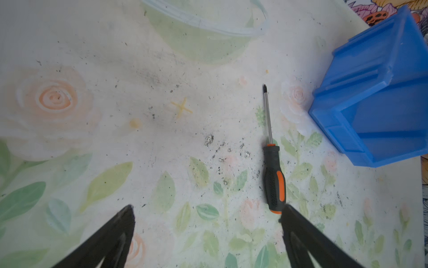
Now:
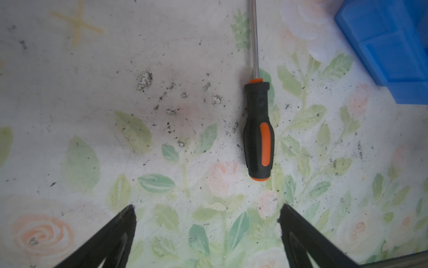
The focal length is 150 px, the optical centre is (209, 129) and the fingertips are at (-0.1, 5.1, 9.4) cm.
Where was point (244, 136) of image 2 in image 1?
[265, 180]
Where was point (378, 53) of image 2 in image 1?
[335, 134]
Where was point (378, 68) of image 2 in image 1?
[338, 142]
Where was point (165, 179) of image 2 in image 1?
[213, 209]
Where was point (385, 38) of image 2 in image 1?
[337, 127]
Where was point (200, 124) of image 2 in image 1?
[237, 170]
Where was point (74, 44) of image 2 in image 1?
[177, 117]
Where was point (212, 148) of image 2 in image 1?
[244, 188]
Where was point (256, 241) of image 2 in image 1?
out of view
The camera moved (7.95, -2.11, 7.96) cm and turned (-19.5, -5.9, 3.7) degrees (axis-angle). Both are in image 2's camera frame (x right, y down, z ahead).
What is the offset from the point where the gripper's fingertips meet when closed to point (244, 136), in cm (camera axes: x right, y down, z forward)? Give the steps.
Match in image 1: (265, 180)
Lens distortion: small
Corrected for the turn = (265, 180) rotated by (19.5, 5.9, -3.7) degrees = (282, 124)
Parallax in x = 282 - 244 = 38 px
Pixels from centre = 282 - 209 = 73 px
Depth = (focal length * move right - pixels from centre * move ahead) / parallax = (150 * 7.95 - 73 * 7.96) / 38 = (1192.5 - 581.08) / 38 = 611.42 / 38 = 16.1 cm
Right of the camera = (x - centre x) * depth / focal length = (244 - 209) * 16.1 / 150 = 3.8 cm
Down from the camera = (y - centre y) * depth / focal length = (136 - 129) * 16.1 / 150 = 0.8 cm
From the fingertips = (right, down, depth) - fingertips = (3.8, 0.8, 16.1) - (-0.1, 5.1, 9.4) = (3.9, -4.3, 6.7) cm
If I closed now, would that point be between the fingertips? no
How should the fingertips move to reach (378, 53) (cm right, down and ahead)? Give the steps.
Match in image 1: (335, 134)
Lens distortion: small, but non-square pixels can throw off triangulation
Depth: about 16.7 cm
Right of the camera: about 18.8 cm
Down from the camera: about -7.9 cm
From the fingertips = (right, down, depth) - fingertips = (18.8, -7.9, 16.7) - (-0.1, 5.1, 9.4) = (18.9, -13.0, 7.3) cm
If I closed now, would that point be between the fingertips? no
